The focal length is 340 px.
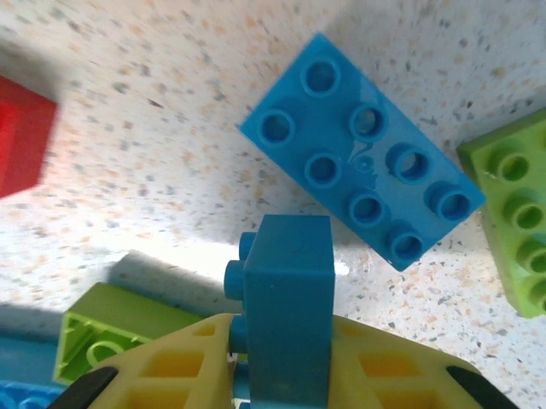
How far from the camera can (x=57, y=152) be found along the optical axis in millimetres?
114

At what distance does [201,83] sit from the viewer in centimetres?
10.3

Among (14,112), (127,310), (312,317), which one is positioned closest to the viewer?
(312,317)

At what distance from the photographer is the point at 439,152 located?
0.086 metres

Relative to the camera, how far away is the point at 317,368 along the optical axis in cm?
7.8

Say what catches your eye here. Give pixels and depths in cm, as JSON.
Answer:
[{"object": "small blue brick", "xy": [289, 290], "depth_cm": 7.1}]

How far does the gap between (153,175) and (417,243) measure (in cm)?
8.7

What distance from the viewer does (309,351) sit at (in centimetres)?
7.7

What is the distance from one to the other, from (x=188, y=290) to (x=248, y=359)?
0.056 metres

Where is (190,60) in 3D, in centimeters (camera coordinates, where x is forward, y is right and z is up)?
(10.1, -2.5, 4.5)

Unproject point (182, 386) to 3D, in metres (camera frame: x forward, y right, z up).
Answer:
(0.057, -0.016, -0.031)

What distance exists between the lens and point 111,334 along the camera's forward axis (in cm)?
11.5

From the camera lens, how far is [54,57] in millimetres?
104

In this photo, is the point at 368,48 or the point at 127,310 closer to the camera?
the point at 368,48

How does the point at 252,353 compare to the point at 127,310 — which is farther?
the point at 127,310

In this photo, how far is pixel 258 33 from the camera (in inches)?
3.84

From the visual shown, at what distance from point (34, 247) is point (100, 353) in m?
0.049

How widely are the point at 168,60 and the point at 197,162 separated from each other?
0.032m
